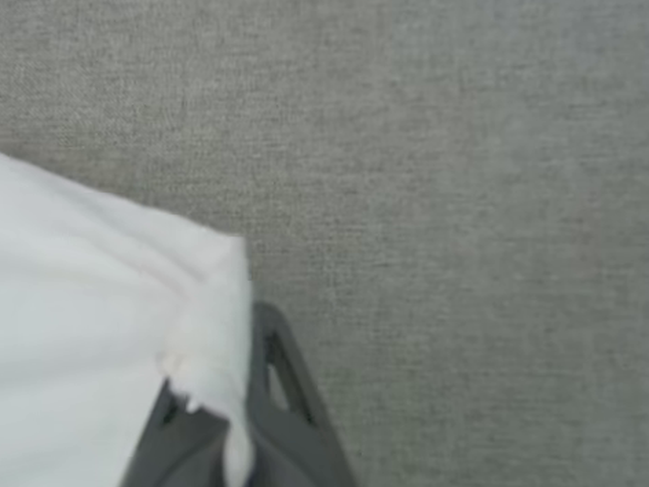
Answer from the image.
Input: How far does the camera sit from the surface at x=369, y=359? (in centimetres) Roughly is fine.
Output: I'd estimate 17 cm.
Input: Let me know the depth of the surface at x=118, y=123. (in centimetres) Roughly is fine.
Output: Estimated at 19 cm.
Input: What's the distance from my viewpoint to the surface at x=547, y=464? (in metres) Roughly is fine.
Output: 0.16 m from the camera.
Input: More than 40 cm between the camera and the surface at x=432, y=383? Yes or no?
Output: No
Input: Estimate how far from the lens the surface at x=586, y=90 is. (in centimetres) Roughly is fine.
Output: About 19 cm.
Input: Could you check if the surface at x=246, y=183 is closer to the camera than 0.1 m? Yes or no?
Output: No
